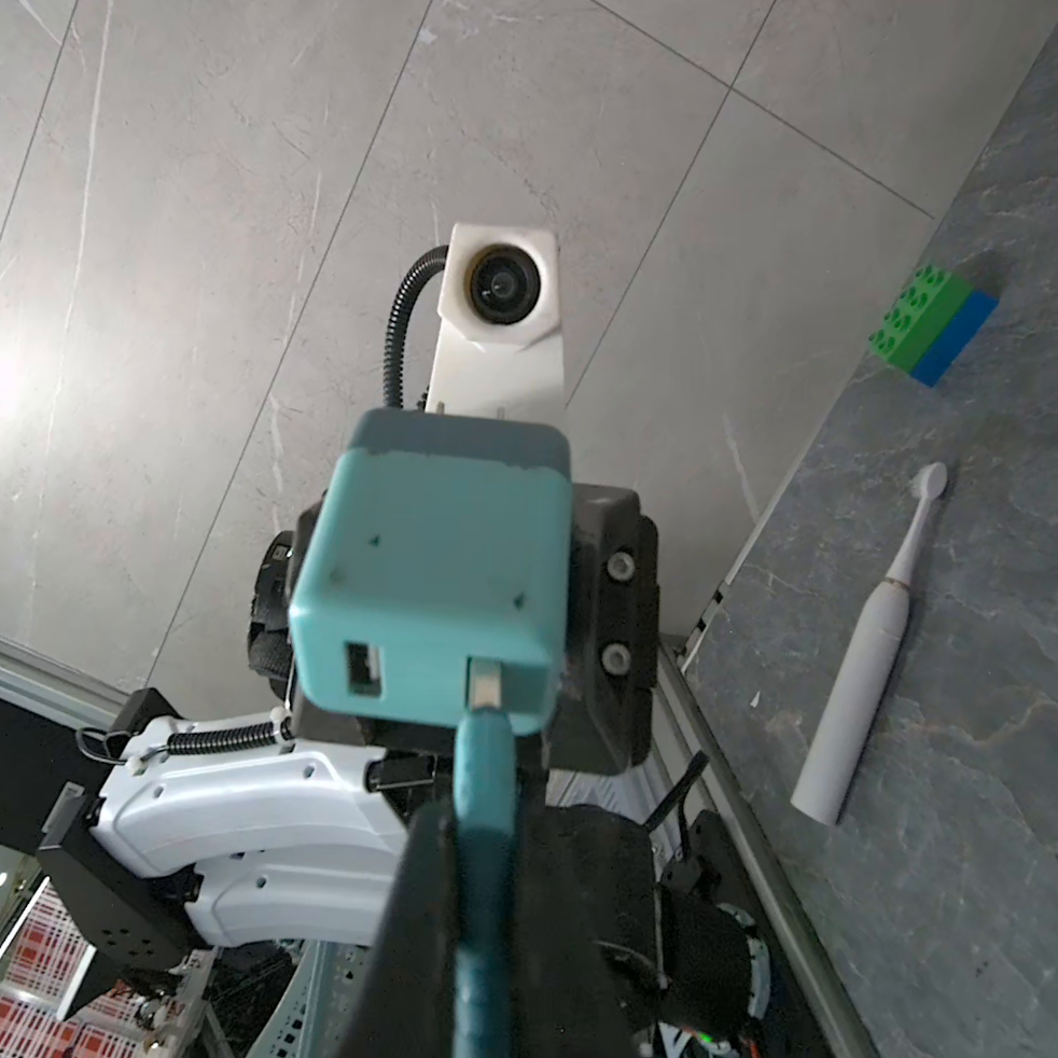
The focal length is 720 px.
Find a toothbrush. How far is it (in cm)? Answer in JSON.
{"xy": [884, 618], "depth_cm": 42.1}
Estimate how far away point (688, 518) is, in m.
0.69
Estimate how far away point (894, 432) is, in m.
0.51
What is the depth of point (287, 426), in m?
0.66
